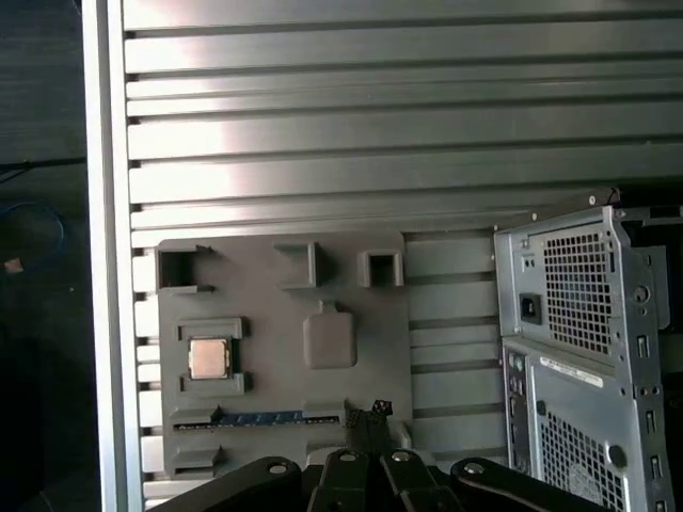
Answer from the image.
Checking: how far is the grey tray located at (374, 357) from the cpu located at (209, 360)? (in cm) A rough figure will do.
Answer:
Straight line: 14 centimeters.
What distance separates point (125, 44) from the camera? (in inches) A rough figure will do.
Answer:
The camera is 15 inches from point (125, 44).
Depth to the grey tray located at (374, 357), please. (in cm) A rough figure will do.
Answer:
The grey tray located at (374, 357) sits about 37 centimeters away.
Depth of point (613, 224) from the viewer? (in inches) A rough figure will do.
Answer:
9 inches, roughly.
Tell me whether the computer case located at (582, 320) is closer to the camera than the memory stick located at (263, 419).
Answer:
yep
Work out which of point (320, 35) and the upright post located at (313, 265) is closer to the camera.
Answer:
The nearer one is the upright post located at (313, 265).
